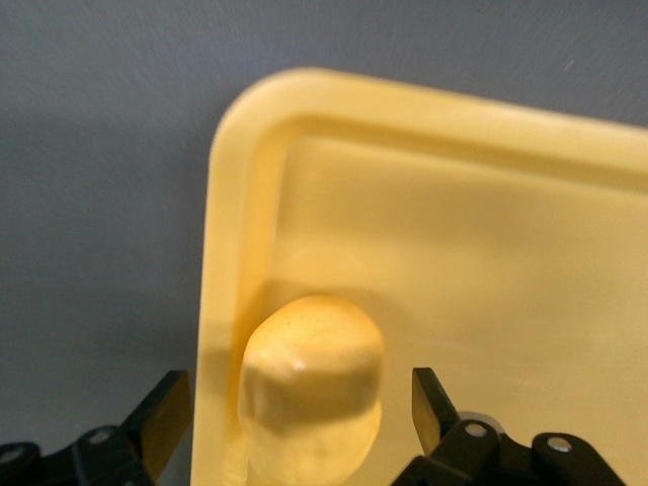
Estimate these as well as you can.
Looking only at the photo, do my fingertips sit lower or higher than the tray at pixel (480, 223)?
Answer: lower
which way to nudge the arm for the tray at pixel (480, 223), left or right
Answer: right
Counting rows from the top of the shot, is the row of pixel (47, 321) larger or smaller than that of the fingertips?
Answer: smaller
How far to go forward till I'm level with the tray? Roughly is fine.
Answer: 20 millimeters
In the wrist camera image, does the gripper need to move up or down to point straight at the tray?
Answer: up
